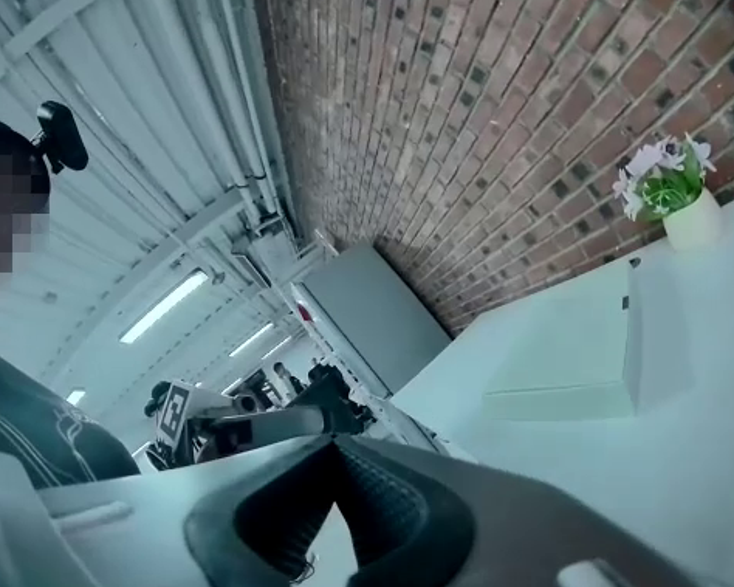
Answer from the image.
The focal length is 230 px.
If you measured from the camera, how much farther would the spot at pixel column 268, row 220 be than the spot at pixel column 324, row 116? 3.9 feet
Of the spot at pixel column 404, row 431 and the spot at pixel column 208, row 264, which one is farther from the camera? The spot at pixel column 208, row 264
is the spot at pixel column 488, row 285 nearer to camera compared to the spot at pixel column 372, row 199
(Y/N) Y
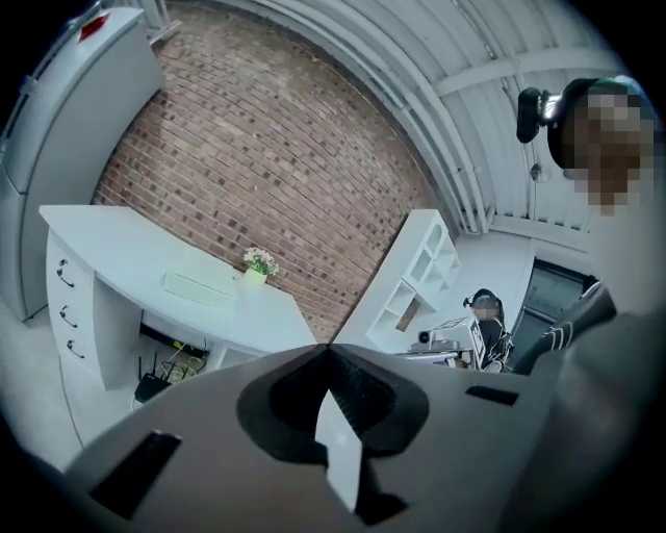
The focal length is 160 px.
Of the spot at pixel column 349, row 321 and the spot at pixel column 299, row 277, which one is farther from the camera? The spot at pixel column 349, row 321
